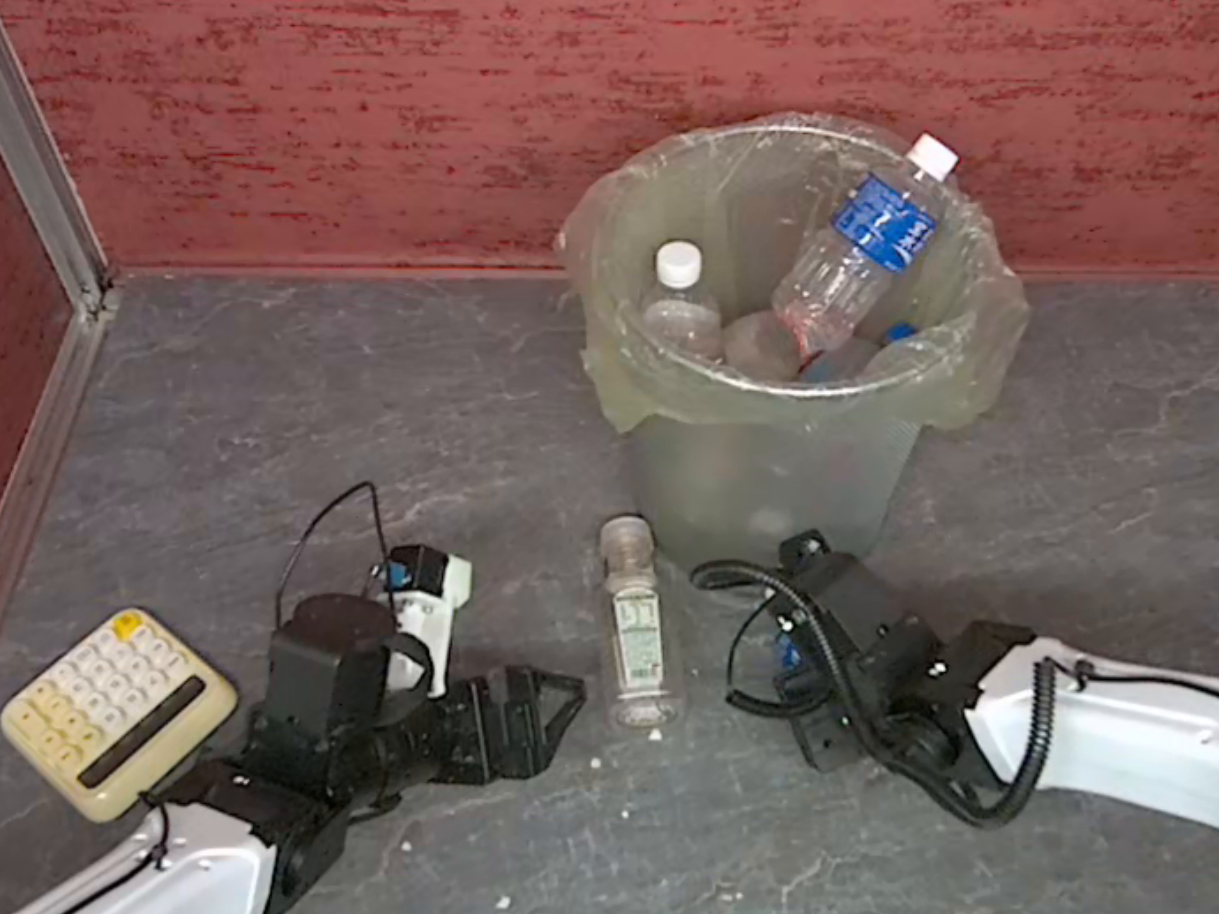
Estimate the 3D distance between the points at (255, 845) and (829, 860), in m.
0.431
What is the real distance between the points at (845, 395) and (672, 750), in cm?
31.9
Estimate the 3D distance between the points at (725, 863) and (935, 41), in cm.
66.7
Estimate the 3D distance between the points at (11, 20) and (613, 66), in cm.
50.2
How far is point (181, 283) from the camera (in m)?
1.245
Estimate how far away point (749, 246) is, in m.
0.995
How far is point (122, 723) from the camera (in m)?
0.931
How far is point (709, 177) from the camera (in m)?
0.950
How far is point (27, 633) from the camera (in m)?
1.007
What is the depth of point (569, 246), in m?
0.869
